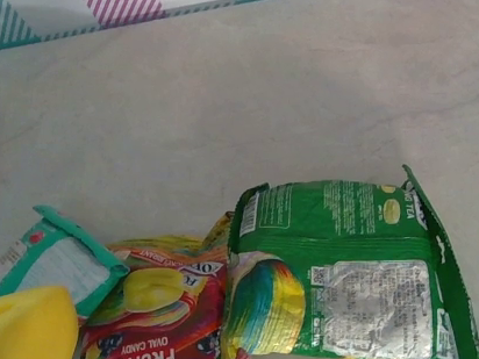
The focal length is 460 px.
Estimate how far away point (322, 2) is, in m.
0.49
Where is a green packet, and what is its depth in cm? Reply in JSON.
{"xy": [344, 271], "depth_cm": 29.0}
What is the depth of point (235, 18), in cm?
50.6
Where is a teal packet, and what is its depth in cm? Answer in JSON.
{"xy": [56, 253], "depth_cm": 32.0}
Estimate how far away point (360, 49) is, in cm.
44.3
